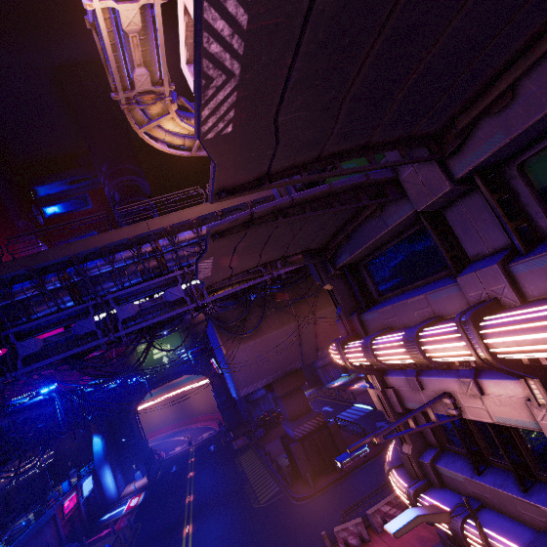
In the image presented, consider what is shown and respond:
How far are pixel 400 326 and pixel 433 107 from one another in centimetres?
540

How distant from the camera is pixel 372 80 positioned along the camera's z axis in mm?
3568

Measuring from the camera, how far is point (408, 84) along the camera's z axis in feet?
12.9

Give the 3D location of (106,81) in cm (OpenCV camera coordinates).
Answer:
(-3084, -3534, 5735)

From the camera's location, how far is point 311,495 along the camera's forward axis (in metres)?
20.9

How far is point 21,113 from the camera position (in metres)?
58.0

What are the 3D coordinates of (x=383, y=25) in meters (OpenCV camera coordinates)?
(0.99, -2.24, 2.94)

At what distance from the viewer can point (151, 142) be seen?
18.2m

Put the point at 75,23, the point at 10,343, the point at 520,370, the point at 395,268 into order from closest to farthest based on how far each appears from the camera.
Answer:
1. the point at 520,370
2. the point at 395,268
3. the point at 10,343
4. the point at 75,23

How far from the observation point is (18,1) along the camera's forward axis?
49500mm

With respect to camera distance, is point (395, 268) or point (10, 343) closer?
point (395, 268)

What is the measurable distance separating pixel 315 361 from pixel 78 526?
122 ft

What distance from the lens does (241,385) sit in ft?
75.7

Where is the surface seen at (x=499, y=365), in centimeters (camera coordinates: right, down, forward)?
(365, 150, 519)

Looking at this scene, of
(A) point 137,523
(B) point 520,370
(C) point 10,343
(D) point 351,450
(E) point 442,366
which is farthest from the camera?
(A) point 137,523

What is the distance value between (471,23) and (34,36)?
70967 millimetres

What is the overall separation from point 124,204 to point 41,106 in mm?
28777

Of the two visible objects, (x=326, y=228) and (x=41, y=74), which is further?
(x=41, y=74)

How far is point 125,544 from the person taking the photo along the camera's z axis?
24.8m

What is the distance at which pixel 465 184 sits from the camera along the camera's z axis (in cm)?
578

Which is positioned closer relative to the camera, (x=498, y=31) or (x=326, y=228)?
(x=498, y=31)

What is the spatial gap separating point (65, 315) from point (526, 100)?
65.3ft

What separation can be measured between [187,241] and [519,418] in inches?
646
